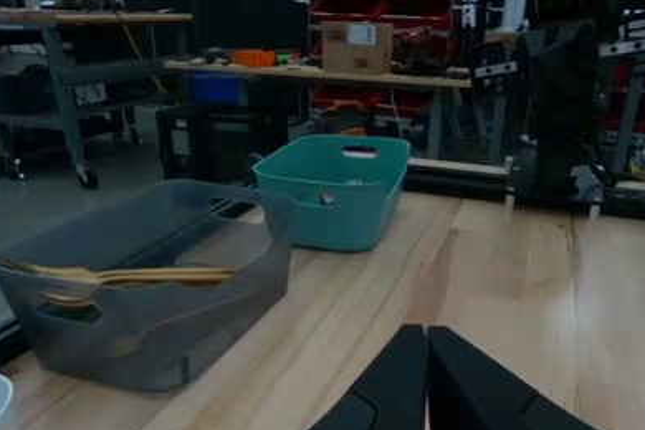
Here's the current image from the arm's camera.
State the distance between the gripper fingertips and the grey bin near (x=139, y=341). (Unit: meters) 0.265 m
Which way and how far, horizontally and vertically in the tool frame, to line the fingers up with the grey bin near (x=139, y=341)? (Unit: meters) 0.158 m left and 0.099 m down
